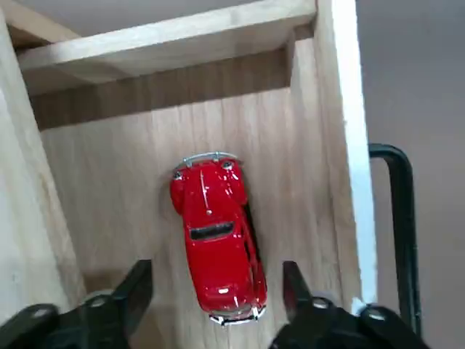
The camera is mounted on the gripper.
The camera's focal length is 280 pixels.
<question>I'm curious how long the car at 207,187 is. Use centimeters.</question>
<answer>about 11.7 centimeters</answer>
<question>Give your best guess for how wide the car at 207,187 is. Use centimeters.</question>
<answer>about 4.6 centimeters</answer>
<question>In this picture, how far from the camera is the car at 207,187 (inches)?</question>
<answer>about 6.9 inches</answer>
